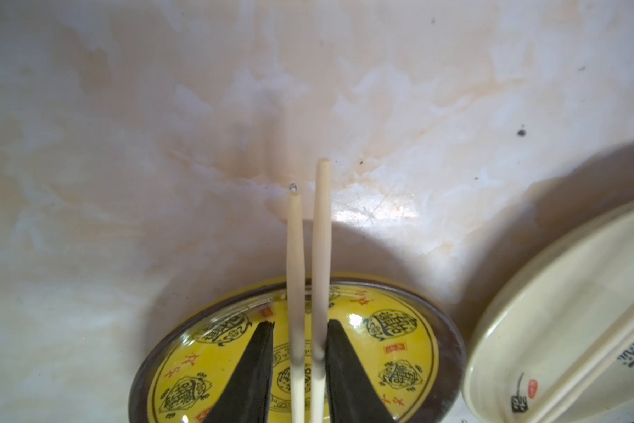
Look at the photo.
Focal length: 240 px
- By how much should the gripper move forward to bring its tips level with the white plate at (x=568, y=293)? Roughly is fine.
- Roughly 3 cm ahead of the tips.
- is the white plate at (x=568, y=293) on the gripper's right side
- yes
